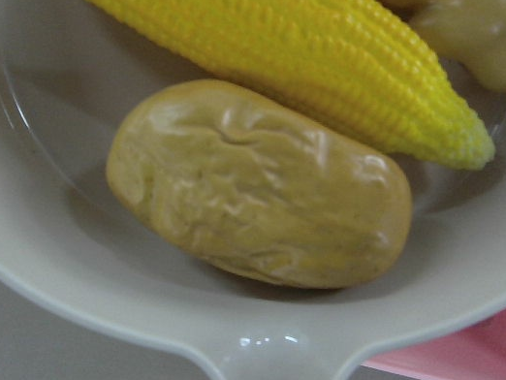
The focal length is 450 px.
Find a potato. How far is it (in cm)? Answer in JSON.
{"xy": [271, 197], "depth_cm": 13.1}
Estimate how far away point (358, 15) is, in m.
0.14
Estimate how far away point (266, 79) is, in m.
0.14
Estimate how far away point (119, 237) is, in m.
0.16
